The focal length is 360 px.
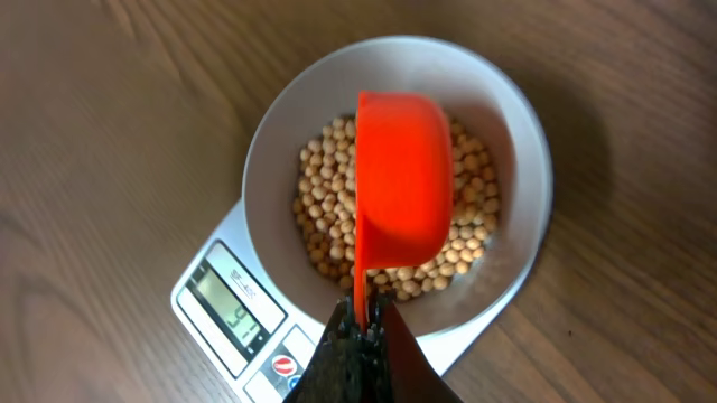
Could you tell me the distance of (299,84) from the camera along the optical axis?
0.522 feet

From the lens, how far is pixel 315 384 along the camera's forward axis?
0.062 metres

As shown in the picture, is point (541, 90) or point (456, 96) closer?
point (456, 96)

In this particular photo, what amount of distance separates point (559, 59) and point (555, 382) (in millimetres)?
178

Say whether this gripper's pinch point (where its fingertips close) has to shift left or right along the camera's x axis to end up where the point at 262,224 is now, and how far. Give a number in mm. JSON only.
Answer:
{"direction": "left", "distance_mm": 40}

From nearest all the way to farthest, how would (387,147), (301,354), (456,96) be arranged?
(387,147)
(456,96)
(301,354)

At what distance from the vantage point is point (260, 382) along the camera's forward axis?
21.2cm

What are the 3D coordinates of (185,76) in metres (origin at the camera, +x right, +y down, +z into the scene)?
(-0.135, -0.098, 0.288)

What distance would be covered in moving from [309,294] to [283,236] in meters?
0.030

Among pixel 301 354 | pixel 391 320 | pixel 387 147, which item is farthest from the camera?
pixel 301 354

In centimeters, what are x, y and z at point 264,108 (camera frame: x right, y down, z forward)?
(-6.5, -6.6, 26.2)

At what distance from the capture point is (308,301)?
0.146m

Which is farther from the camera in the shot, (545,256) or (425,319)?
(545,256)

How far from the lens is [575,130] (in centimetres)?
20.2

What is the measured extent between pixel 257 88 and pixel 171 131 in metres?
0.078

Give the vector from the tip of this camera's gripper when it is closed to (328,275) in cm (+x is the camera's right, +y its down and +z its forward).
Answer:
(-1.2, 0.0, 7.1)

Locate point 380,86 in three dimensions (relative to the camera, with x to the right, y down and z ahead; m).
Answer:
(0.012, -0.052, 0.168)

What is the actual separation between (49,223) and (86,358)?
0.119 metres

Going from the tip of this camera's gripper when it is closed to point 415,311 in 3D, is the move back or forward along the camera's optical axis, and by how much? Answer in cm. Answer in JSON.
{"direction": "forward", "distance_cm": 5.6}

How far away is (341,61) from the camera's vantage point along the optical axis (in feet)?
0.514

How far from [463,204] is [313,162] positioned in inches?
2.96

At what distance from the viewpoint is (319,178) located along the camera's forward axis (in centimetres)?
18.1

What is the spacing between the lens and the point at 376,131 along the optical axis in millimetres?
101

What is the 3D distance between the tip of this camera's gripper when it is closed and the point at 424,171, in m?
0.047

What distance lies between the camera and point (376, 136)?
0.100m

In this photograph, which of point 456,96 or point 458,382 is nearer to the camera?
point 456,96

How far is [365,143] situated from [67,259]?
31.0 centimetres
